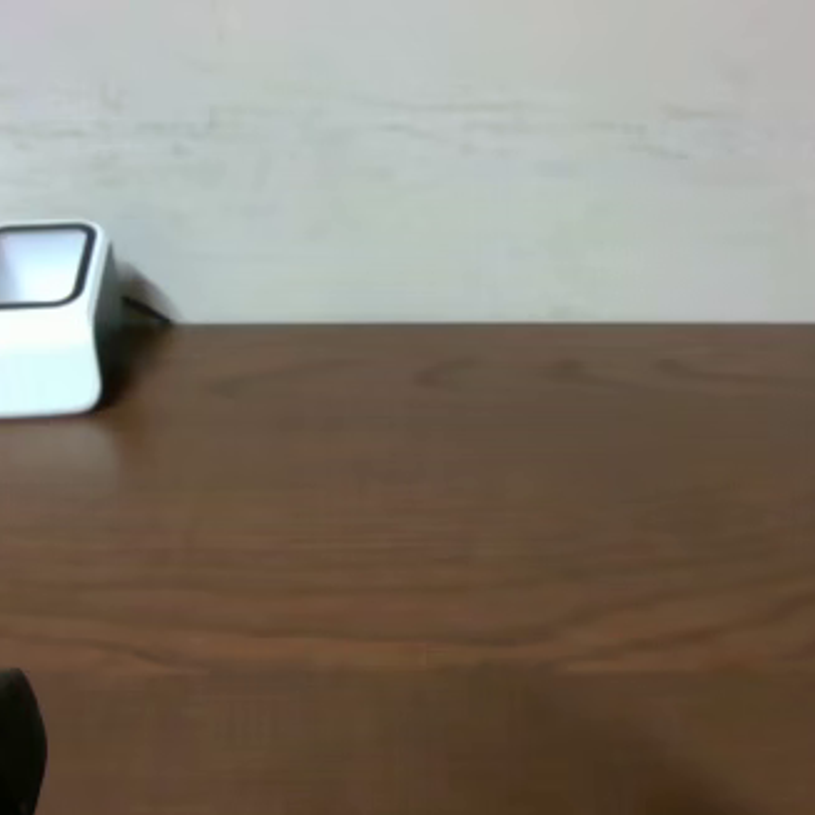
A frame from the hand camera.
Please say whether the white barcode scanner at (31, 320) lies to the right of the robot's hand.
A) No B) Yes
A)
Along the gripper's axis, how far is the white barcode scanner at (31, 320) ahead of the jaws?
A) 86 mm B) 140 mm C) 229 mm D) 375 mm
D)
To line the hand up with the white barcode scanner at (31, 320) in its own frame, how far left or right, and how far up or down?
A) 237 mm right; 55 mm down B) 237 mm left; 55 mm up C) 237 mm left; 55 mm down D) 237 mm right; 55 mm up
C)
